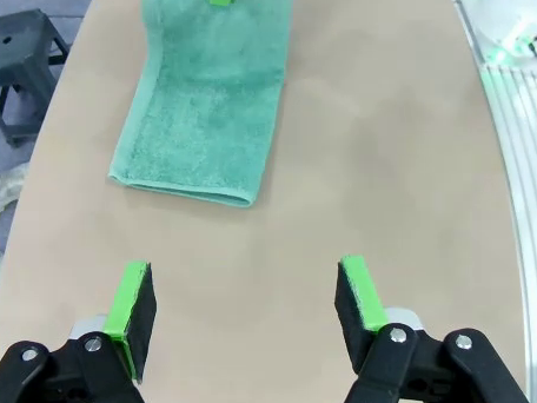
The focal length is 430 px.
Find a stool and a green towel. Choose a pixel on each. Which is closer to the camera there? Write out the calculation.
Stool: at (12, 57), depth ≈ 120.5 cm
Green towel: at (200, 121), depth ≈ 50.8 cm
Depths: 50.8 < 120.5
Closer: green towel
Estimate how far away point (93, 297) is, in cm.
41.1
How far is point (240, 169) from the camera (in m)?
0.479
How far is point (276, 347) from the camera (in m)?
0.390
